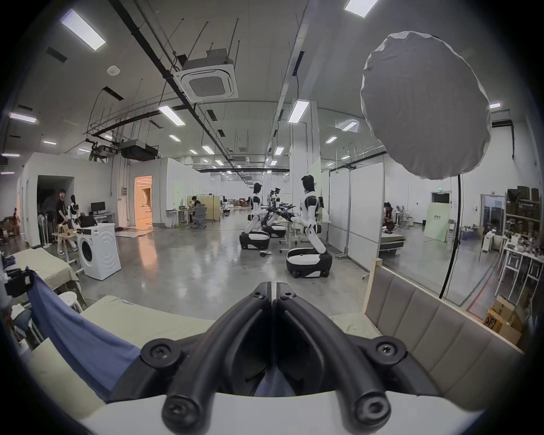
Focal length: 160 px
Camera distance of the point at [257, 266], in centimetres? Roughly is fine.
about 291 cm

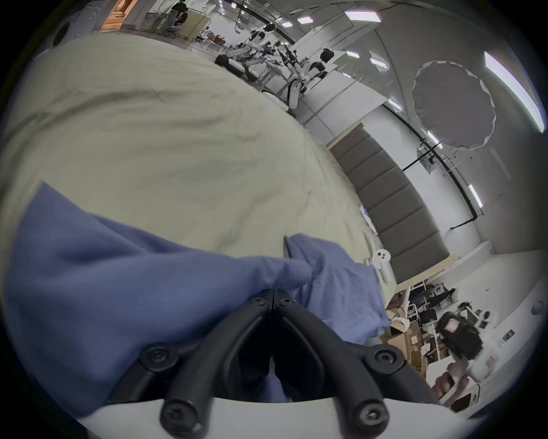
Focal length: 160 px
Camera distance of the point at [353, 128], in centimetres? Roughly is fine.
about 109 cm

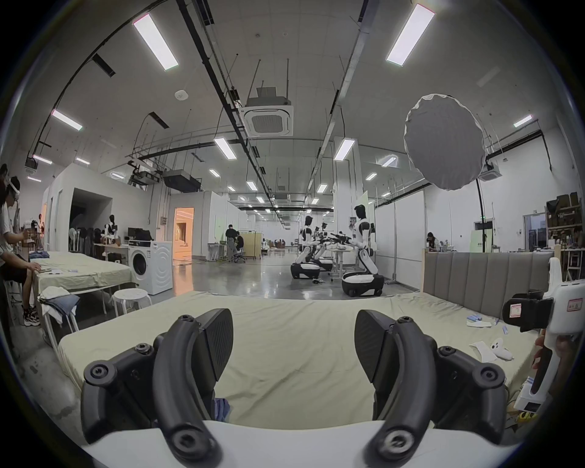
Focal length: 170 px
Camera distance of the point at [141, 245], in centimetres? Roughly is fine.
about 203 cm

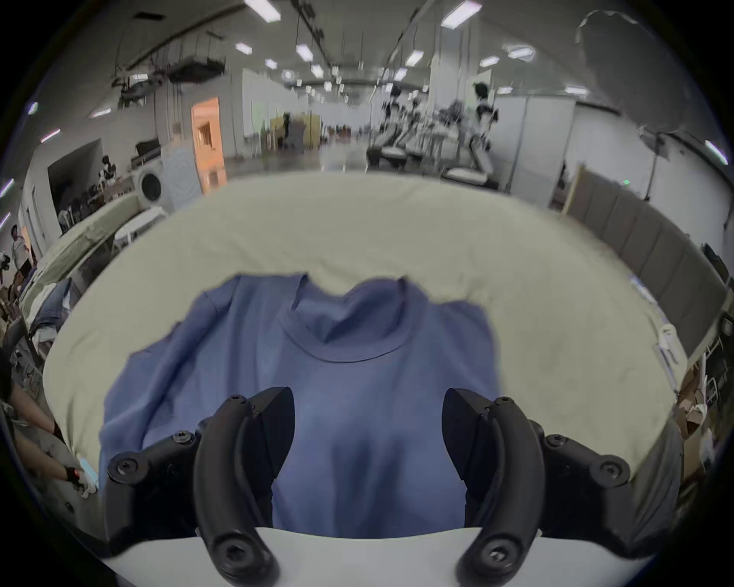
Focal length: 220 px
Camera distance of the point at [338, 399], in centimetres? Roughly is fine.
about 14 cm

